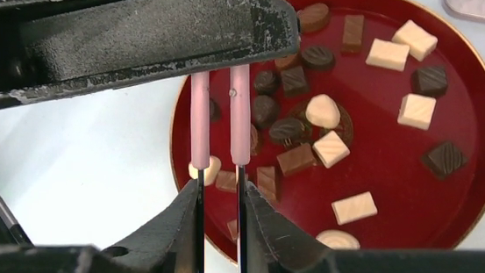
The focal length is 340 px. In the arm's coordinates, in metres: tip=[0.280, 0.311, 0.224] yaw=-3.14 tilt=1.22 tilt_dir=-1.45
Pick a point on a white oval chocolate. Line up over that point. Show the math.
White oval chocolate: at (217, 164)
Where the gripper would land: (221, 187)
Offset right in the picture ≈ -0.067 m
Offset up in the picture ≈ 0.065 m
Picture right, in the arm's axes = (cos(yaw), sin(yaw)) = (cos(-3.14), sin(-3.14)) = (-1.000, -0.002)
Picture up, in the arm's axes = (-sin(yaw), cos(yaw)) = (0.002, -1.000)
Move = offset right · picture right + offset up · picture up = -0.067 · (-1.000, -0.002) + 0.065 · (0.002, -1.000) = (0.067, -0.065) m
Target = tip + move = (0.280, 0.311) + (0.067, -0.065) = (0.347, 0.246) m
Length of the move = √(0.067² + (-0.065)²) = 0.093 m
Lined up already (within 0.02 m)? 0.093 ≥ 0.02, so no
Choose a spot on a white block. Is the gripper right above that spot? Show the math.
White block: at (417, 107)
Where the gripper would land: (221, 187)
Offset right in the picture ≈ 0.127 m
Offset up in the picture ≈ 0.101 m
Picture right, in the arm's axes = (cos(yaw), sin(yaw)) = (cos(-3.14), sin(-3.14)) = (-1.000, -0.002)
Picture up, in the arm's axes = (-sin(yaw), cos(yaw)) = (0.002, -1.000)
Move = offset right · picture right + offset up · picture up = 0.127 · (-1.000, -0.002) + 0.101 · (0.002, -1.000) = (-0.127, -0.101) m
Target = tip + move = (0.280, 0.311) + (-0.127, -0.101) = (0.153, 0.210) m
Length of the move = √((-0.127)² + (-0.101)²) = 0.162 m
Lined up (within 0.02 m)? 0.162 ≥ 0.02, so no
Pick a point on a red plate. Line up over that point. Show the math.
Red plate: at (425, 211)
Where the gripper would land: (221, 187)
Offset right in the picture ≈ 0.123 m
Offset up in the picture ≈ 0.010 m (measured in the arm's xy plane; from this camera angle, the point appears below the landing spot)
Picture right, in the arm's axes = (cos(yaw), sin(yaw)) = (cos(-3.14), sin(-3.14)) = (-1.000, -0.002)
Picture up, in the arm's axes = (-sin(yaw), cos(yaw)) = (0.002, -1.000)
Move = offset right · picture right + offset up · picture up = 0.123 · (-1.000, -0.002) + 0.010 · (0.002, -1.000) = (-0.123, -0.010) m
Target = tip + move = (0.280, 0.311) + (-0.123, -0.010) = (0.157, 0.301) m
Length of the move = √((-0.123)² + (-0.010)²) = 0.123 m
Lined up already (within 0.02 m)? 0.123 ≥ 0.02, so no
